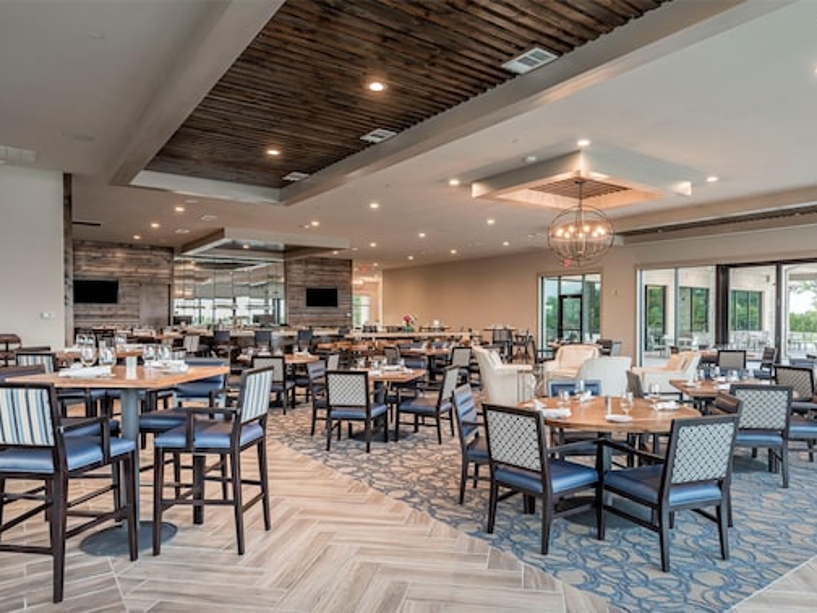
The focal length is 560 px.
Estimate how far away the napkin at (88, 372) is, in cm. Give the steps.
Opposite edges: (58, 373), (111, 370)
True span ≈ 35.6 cm
Span in pixels = √((111 - 58)² + (373 - 370)²) = 53 px
Distance from the camera = focal length · true span / span in pixels = 560 · 35.6 / 53 = 376.2 cm
